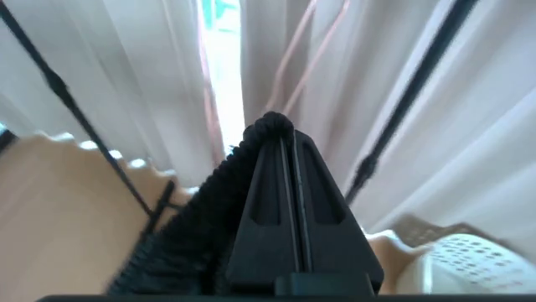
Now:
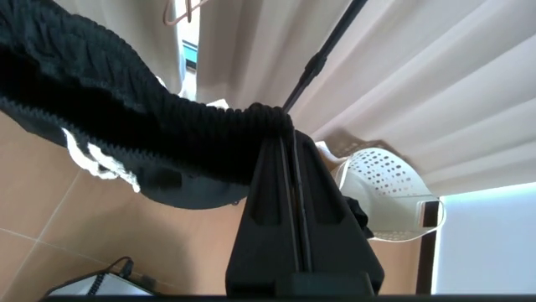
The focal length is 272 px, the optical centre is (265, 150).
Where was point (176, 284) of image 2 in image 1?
out of view
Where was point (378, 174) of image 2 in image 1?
[471, 265]
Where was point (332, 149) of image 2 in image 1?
[403, 238]
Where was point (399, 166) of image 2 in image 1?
[497, 254]
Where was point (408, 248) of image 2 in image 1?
out of view
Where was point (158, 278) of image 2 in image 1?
out of view
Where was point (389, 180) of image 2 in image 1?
[490, 272]
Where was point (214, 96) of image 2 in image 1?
hidden
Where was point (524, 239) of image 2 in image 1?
out of view
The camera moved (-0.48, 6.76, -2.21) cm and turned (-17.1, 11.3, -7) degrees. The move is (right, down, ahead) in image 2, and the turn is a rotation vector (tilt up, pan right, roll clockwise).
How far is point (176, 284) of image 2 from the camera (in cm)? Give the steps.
Same point in image 1: out of view, so can't triangulate
Estimated depth ≈ 103.9 cm
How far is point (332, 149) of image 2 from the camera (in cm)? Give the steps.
Same point in image 1: (403, 238)
Lens distortion: small
Corrected for the turn = (403, 238) rotated by (17.1, -11.3, 7) degrees = (330, 162)
Disparity in y = 162 - 149 = 13 px
Pixels from centre = 162 - 150 = 12 px
Depth = (focal length · move down - pixels from centre · move ahead) / disparity = (272 · 6.76 - 12 · (-2.21)) / 13 = (1838.72 - (-26.52)) / 13 = 1865.24 / 13 = 143.5 cm
